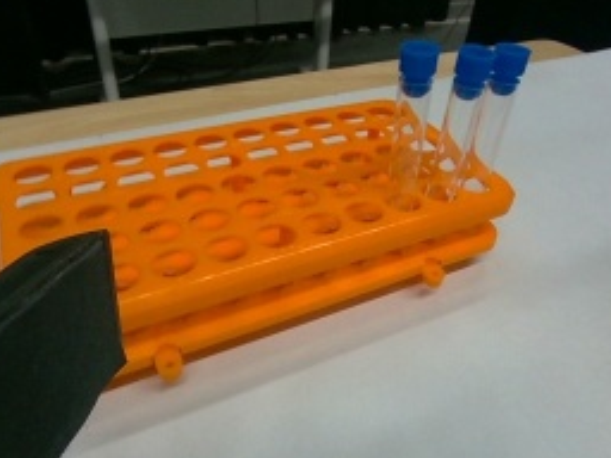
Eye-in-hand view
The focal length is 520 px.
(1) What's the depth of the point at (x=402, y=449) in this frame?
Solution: About 203 mm.
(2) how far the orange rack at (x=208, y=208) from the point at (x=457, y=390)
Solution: About 139 mm.
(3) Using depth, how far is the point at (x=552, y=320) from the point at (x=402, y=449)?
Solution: About 113 mm.
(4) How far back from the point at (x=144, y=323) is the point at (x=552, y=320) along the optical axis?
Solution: About 59 mm.
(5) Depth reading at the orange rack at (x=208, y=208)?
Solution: About 242 mm.
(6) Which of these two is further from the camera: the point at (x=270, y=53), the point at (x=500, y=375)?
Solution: The point at (x=270, y=53).
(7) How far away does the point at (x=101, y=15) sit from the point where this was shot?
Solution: About 1533 mm.
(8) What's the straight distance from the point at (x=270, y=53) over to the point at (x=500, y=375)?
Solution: About 2145 mm.
